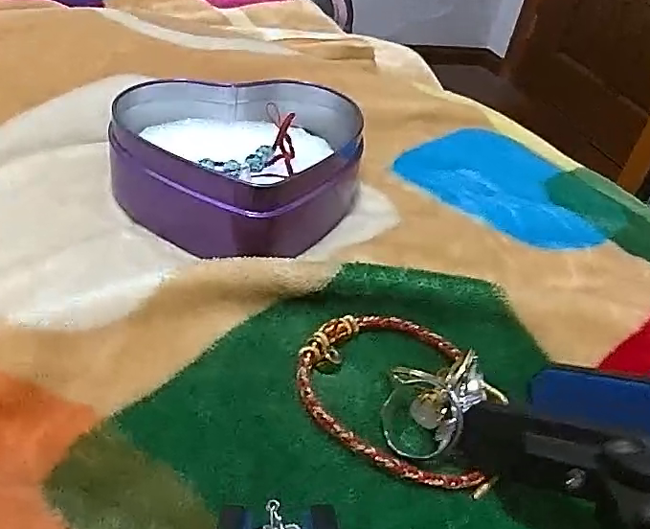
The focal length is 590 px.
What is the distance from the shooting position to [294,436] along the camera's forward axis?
5.61 inches

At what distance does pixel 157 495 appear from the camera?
0.393 ft

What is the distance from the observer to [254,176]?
0.205 metres

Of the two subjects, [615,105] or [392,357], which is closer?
[392,357]

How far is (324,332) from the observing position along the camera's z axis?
0.170 m

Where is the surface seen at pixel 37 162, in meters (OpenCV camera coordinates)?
(-0.121, -0.048, 0.230)

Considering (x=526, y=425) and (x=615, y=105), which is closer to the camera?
(x=526, y=425)

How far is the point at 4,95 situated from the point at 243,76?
0.127 metres

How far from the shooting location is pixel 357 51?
51.3cm

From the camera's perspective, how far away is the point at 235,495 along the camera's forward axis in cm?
12.6

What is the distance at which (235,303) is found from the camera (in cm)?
17.6

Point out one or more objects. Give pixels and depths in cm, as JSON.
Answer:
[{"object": "open purple heart-shaped tin", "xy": [237, 216], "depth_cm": 18.5}]

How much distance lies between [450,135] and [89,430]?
23.9 centimetres

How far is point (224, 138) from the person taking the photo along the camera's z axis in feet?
0.750

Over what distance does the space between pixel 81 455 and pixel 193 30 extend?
291mm

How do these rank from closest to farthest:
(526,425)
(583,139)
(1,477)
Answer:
(1,477) < (526,425) < (583,139)

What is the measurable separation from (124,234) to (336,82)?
0.180 m

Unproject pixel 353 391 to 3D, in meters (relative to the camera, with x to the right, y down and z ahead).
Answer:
(0.008, 0.034, 0.158)
